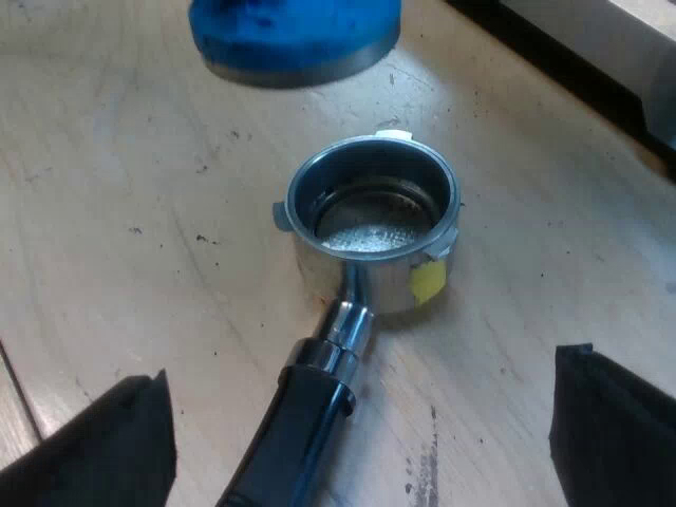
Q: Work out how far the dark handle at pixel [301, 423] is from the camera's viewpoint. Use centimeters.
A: 18.9 cm
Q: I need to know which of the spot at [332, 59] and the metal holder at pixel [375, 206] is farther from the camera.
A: the metal holder at pixel [375, 206]
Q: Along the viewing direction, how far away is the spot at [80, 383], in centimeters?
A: 22.7 cm
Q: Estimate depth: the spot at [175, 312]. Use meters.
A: 0.241 m
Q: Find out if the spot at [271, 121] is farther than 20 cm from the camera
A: yes
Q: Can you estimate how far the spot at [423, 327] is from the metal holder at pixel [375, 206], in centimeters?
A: 4.9 cm
